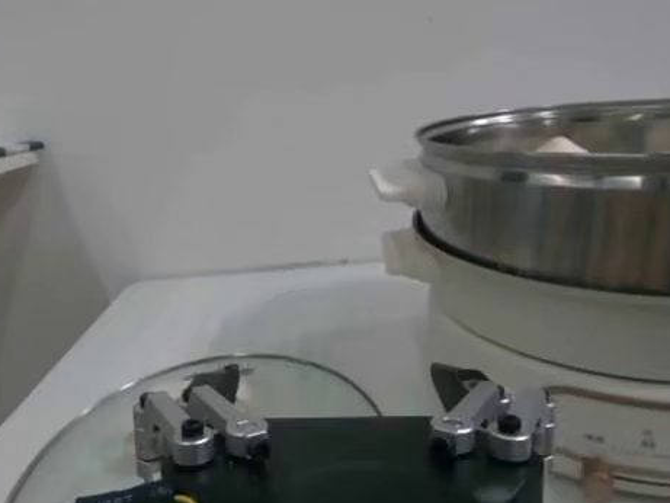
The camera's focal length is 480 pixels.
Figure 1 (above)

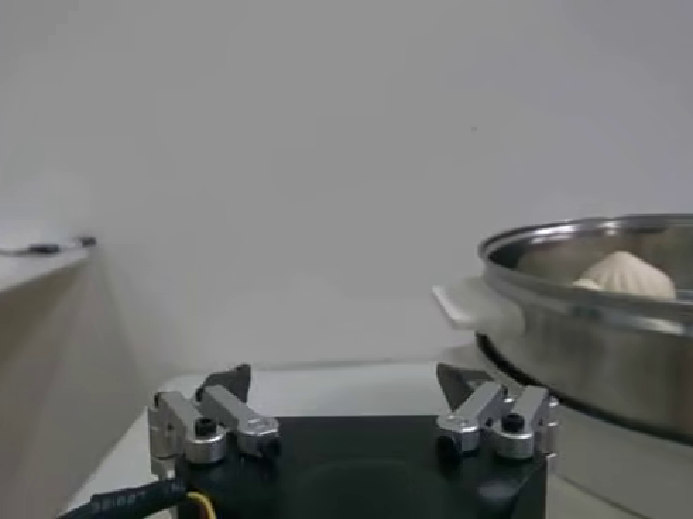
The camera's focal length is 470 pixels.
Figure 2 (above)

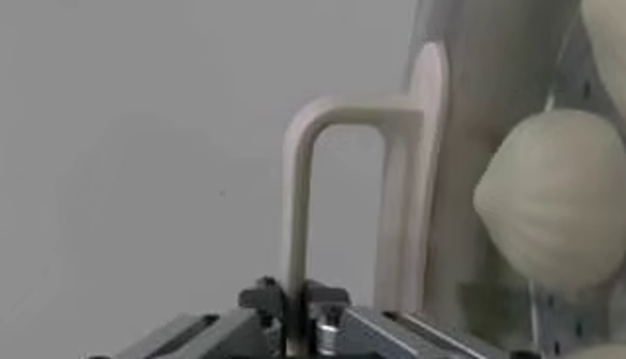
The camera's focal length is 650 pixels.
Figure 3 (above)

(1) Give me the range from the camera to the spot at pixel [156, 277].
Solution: 0.531m.
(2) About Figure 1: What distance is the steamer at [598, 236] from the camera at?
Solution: 0.253m.
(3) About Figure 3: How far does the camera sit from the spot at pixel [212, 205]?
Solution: 0.523m.
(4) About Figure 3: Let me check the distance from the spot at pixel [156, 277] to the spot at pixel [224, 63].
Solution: 0.185m.
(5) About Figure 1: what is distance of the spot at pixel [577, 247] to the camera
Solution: 0.260m.
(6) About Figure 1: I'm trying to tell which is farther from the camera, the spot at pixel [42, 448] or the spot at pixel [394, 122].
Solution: The spot at pixel [394, 122].
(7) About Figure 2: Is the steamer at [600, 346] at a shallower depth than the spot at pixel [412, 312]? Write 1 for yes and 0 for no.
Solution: 1
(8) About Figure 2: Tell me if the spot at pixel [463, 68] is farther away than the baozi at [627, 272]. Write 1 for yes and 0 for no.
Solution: 1
